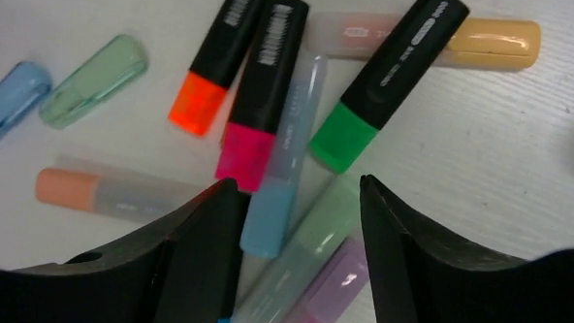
If the green-capped highlighter at <388, 79> were moved to the other side of the pale blue highlighter at <286, 162>, which way would it travel in the picture, right or left? -> left
Which side of the pale blue highlighter at <286, 162>, right or left from the camera's view, can a gripper come in from sideways with no risk of bumping the green-capped highlighter at <388, 79>? -> left
If the image is read out row by row starting from the top, is the green-capped highlighter at <388, 79> reached after the pale blue highlighter at <286, 162>? -> no
To crop the pale blue highlighter at <286, 162> out of the photo while keeping the green-capped highlighter at <388, 79>, which edge should you trim from: top or bottom? -> bottom
